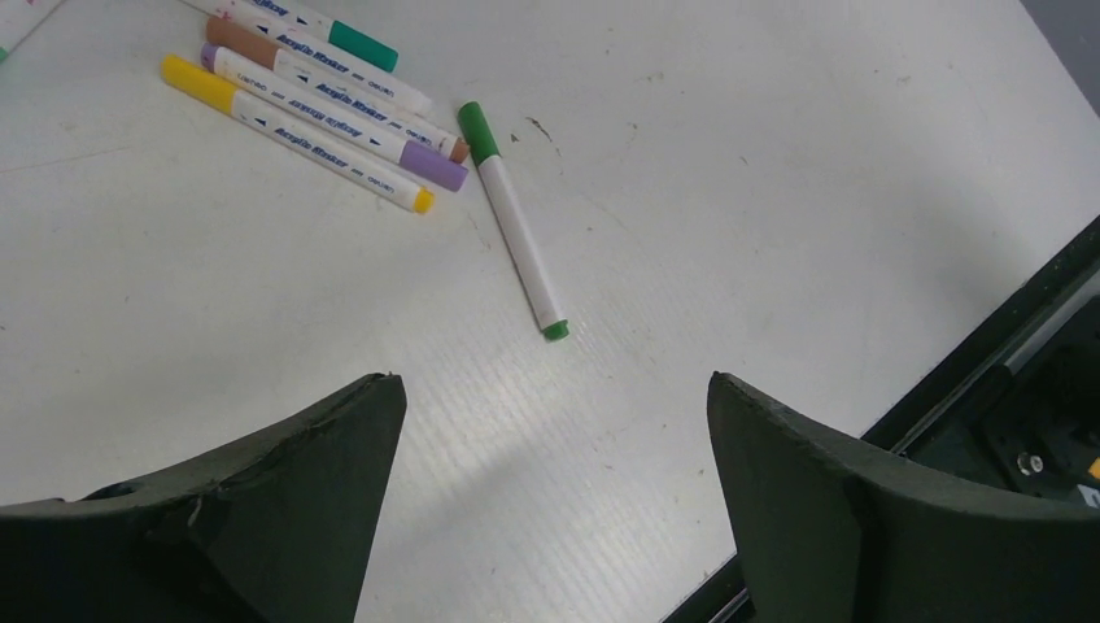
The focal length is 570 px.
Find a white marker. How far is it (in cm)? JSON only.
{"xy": [318, 146], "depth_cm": 24.4}
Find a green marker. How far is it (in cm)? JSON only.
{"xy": [471, 117], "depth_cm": 27.4}
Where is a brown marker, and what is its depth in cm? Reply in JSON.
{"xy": [227, 35], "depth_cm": 24.5}
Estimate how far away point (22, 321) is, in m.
0.203
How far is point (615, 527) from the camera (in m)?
0.255
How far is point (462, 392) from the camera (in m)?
0.247
